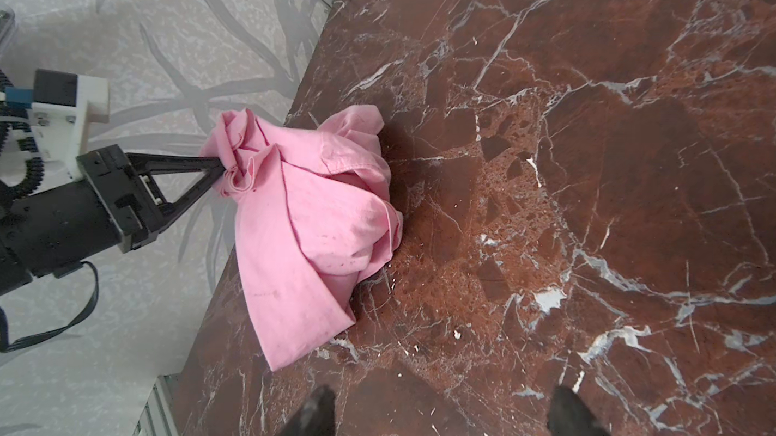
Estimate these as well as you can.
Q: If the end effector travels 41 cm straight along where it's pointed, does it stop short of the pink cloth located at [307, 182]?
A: nope
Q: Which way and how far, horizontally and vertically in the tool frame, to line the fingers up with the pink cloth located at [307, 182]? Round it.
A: left by 12 cm, down by 6 cm
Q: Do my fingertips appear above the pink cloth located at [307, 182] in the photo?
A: nope
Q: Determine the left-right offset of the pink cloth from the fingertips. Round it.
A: left by 12 cm
